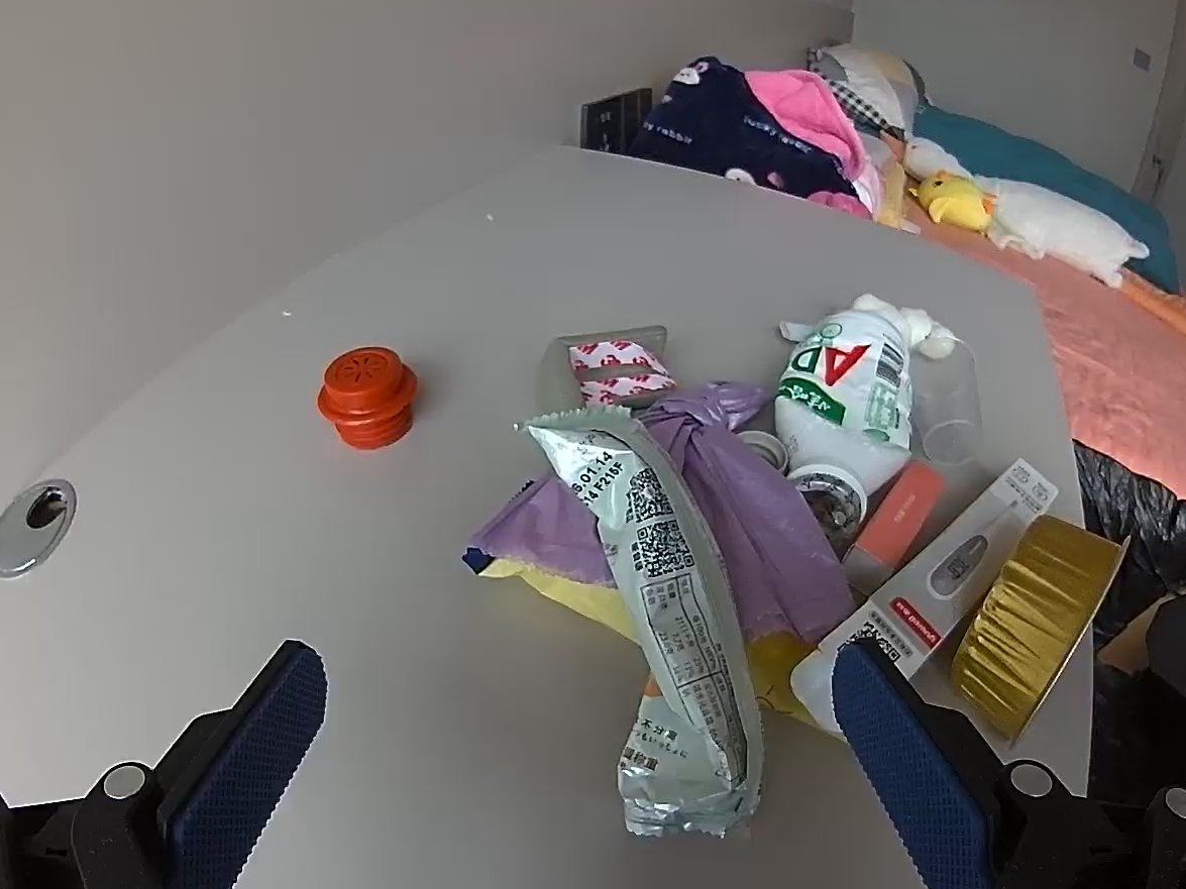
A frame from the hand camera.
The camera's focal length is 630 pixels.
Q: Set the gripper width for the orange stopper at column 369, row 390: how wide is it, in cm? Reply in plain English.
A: The width of the orange stopper at column 369, row 390 is 3.9 cm.
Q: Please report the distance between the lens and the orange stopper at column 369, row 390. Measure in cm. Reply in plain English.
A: The depth of the orange stopper at column 369, row 390 is 24.0 cm.
